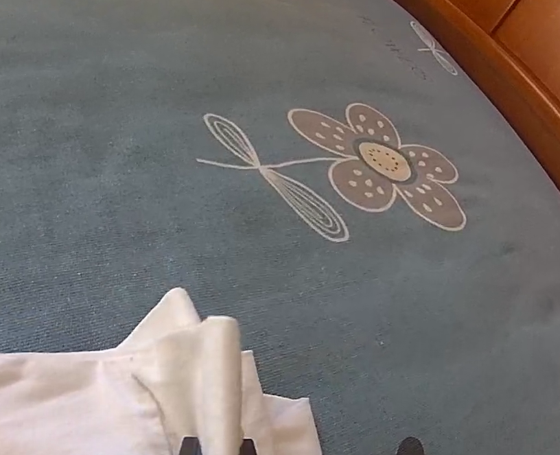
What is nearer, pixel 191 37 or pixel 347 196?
pixel 347 196

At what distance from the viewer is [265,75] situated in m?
0.427

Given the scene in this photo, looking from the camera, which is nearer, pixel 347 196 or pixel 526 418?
pixel 526 418

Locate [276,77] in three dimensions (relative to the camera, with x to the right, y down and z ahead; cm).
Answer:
(0.0, -13.1, 43.2)

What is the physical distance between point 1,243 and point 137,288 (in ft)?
0.235

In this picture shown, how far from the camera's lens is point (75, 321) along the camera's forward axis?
0.214 m

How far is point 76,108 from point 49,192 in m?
0.078

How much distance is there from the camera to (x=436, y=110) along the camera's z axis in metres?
0.531

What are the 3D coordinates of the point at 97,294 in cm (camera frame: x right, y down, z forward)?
(-8.5, 3.0, 22.8)

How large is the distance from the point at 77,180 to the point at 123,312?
8.8cm

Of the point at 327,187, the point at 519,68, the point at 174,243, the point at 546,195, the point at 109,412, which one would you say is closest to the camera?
the point at 109,412

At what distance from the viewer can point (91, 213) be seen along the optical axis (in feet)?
0.842

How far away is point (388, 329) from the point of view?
0.292 metres

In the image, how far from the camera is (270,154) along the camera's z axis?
1.165 ft

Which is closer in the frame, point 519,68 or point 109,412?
point 109,412

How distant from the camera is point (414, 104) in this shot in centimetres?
51.5

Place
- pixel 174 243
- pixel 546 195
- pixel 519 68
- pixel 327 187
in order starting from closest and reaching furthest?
pixel 174 243, pixel 327 187, pixel 546 195, pixel 519 68

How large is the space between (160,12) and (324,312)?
0.319 m

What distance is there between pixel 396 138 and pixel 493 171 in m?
0.126

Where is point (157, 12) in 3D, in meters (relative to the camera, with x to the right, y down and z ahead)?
(-0.104, -0.200, 0.429)

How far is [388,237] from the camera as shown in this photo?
34.9 cm

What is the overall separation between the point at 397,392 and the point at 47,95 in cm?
28.1

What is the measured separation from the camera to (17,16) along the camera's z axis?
1.148 ft
